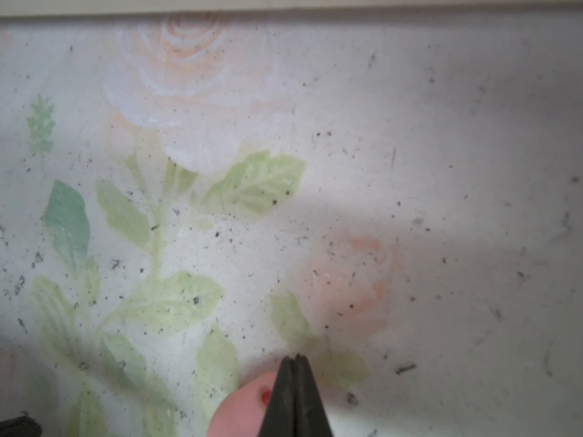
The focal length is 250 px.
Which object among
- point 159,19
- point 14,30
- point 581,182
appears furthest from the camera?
point 14,30

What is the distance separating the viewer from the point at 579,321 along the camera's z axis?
3.59 inches

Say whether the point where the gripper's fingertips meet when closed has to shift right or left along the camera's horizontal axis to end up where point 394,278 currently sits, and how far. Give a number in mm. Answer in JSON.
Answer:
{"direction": "right", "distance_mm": 45}

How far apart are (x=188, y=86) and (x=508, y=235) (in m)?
0.164

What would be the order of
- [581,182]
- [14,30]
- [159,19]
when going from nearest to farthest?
[581,182] → [159,19] → [14,30]

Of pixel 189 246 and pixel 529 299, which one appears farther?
pixel 189 246

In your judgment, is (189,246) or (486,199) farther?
(189,246)

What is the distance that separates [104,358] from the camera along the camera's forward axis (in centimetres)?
13.3

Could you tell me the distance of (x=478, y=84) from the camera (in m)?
0.105

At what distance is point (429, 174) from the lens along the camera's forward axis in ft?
0.349

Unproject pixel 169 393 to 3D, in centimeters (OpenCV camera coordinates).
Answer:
(-6.3, 8.5, 12.4)

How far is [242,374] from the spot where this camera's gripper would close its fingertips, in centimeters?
3.8

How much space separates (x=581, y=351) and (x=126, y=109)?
235mm

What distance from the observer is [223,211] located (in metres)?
0.125

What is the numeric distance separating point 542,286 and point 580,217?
0.028 m

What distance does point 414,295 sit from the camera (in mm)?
104

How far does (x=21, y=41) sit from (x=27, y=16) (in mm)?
15

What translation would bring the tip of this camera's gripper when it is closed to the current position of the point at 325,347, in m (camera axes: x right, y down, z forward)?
(0.016, 0.001, 0.018)

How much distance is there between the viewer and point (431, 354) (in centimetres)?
10.1

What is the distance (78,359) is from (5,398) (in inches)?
2.45

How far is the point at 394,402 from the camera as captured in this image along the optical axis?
0.335 ft

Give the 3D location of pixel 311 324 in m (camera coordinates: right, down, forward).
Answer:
(0.009, 0.046, 0.112)

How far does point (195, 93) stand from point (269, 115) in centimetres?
4.3

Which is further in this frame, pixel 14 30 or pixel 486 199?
pixel 14 30

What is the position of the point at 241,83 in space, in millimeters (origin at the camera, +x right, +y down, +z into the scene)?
(-25, -63, 128)

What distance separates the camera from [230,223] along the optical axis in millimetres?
124

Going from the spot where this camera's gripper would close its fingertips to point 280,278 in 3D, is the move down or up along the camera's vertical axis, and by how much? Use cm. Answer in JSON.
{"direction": "up", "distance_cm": 2.8}
